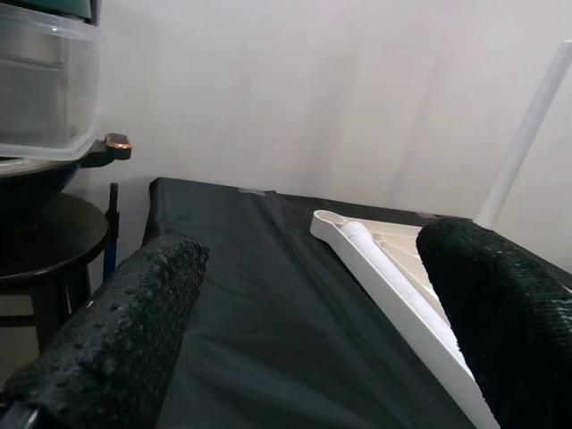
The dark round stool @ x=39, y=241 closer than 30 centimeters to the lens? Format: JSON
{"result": false}
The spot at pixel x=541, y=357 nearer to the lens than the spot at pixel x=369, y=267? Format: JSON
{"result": true}
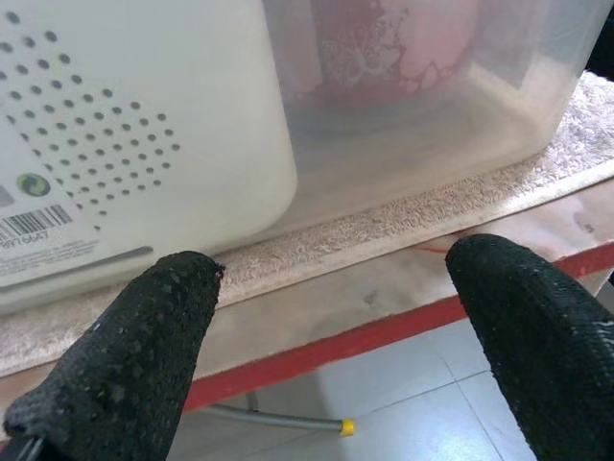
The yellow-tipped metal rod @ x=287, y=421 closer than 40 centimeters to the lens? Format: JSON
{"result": false}
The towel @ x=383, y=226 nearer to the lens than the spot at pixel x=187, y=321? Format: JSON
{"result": false}
